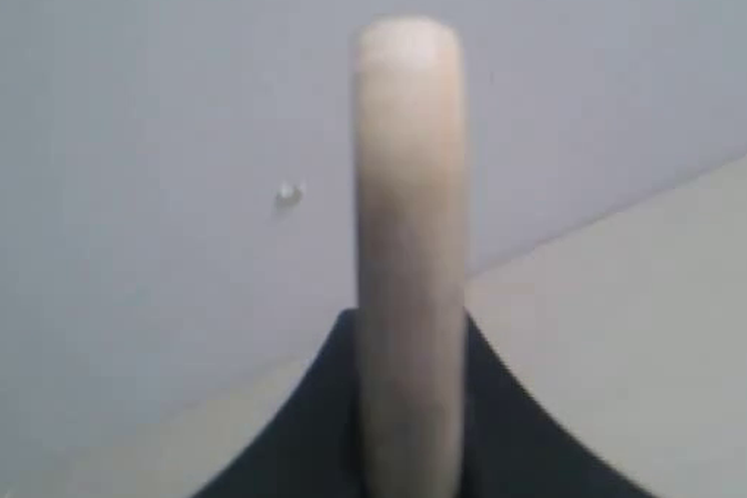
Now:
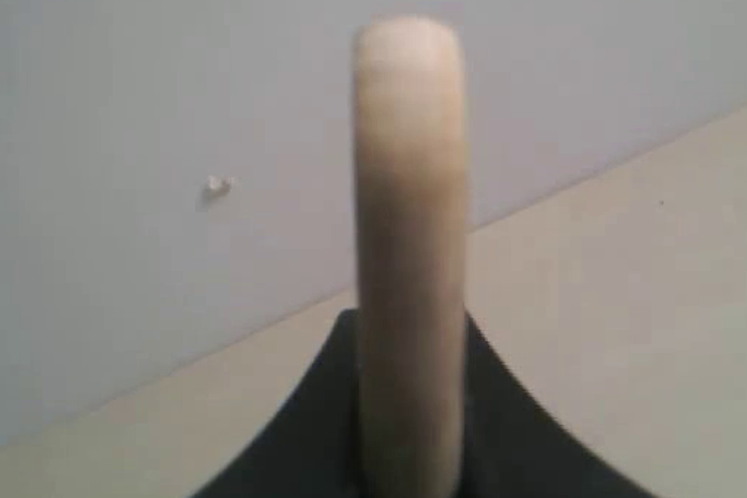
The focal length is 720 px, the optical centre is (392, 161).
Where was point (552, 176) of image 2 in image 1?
[644, 181]
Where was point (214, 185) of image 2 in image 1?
[286, 192]
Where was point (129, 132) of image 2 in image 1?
[204, 142]
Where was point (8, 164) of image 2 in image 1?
[102, 173]
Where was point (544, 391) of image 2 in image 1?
[600, 439]
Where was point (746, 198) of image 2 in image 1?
out of view
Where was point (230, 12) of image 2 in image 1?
[285, 21]
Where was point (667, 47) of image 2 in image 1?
out of view
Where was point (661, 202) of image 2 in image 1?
out of view
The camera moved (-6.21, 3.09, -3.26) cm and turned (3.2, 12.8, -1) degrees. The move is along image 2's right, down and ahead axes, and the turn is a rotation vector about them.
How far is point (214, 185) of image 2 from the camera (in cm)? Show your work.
In image 1: (286, 192)
Lens distortion: small
Corrected for the turn = (286, 192) rotated by (-3.2, -12.8, 1) degrees = (111, 232)
Parallax in x = 111 - 214 = -103 px
Pixels from centre = 111 - 392 = -281 px
Depth = (focal length * move right - pixels from centre * move ahead) / parallax = (720 * (-6.21) - (-281) * (-3.26)) / (-103) = (-4471.2 - 916.06) / (-103) = -5387.26 / (-103) = 52.3 cm
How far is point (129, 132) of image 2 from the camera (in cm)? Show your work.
In image 1: (204, 142)
Lens distortion: small
Corrected for the turn = (204, 142) rotated by (-3.2, -12.8, 1) degrees = (18, 177)
Parallax in x = 18 - 129 = -111 px
Pixels from centre = 18 - 392 = -374 px
Depth = (focal length * move right - pixels from centre * move ahead) / parallax = (720 * (-6.21) - (-374) * (-3.26)) / (-111) = (-4471.2 - 1219.24) / (-111) = -5690.44 / (-111) = 51.3 cm
